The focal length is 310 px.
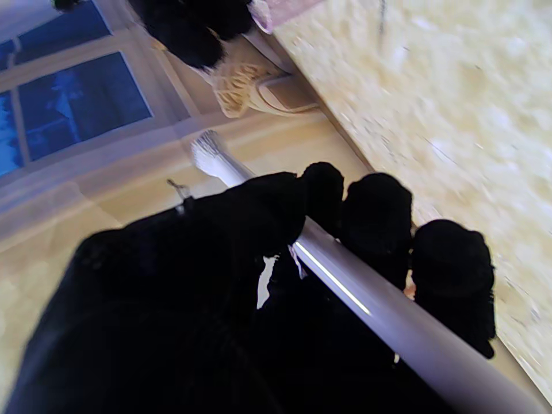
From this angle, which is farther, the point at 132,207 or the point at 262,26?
the point at 132,207

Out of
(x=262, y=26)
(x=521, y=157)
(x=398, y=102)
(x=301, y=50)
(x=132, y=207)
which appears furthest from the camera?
(x=301, y=50)

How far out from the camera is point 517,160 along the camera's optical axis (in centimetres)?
23.9

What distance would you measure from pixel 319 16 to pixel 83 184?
0.449 meters

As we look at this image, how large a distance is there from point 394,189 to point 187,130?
1.718 ft

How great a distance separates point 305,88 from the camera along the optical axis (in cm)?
63.5

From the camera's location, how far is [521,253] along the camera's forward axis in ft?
0.931

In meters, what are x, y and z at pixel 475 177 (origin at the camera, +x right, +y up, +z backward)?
(0.180, 0.027, -0.290)

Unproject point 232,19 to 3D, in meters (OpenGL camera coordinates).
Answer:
(-0.023, 0.099, -0.167)

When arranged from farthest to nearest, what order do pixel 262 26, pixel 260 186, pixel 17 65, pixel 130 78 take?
pixel 17 65
pixel 130 78
pixel 262 26
pixel 260 186

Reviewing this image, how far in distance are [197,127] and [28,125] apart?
329mm

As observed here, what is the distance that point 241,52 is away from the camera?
0.696 meters

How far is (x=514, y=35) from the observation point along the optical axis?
0.194 m

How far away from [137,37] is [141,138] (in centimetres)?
30.6

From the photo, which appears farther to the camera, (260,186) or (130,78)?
(130,78)

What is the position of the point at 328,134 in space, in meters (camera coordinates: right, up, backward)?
(0.095, 0.131, -0.575)

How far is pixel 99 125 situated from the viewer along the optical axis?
57.9cm

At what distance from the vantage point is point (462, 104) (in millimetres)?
261

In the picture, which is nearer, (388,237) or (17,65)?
(388,237)

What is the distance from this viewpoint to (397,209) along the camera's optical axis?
0.338 ft

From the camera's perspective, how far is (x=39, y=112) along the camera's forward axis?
1.964ft

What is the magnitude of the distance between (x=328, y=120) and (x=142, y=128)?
0.345m

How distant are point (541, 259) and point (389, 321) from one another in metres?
0.258
